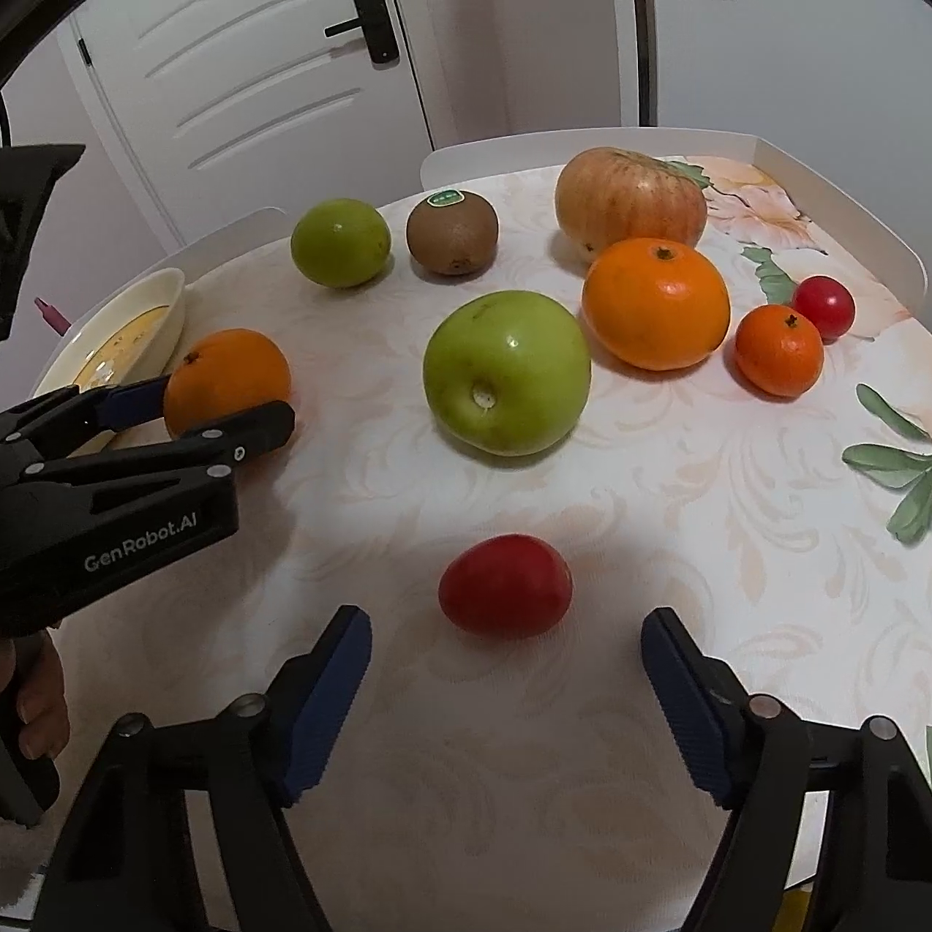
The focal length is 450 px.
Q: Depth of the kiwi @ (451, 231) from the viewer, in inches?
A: about 7.4 inches
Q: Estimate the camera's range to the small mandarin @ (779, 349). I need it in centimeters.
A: about 13.3 centimeters
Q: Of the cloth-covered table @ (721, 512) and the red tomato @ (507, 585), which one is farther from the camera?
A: the cloth-covered table
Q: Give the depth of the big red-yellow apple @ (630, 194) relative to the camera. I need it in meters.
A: about 0.145 meters
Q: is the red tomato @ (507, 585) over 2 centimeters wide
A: yes
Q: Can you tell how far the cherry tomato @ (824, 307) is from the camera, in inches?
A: about 5.8 inches
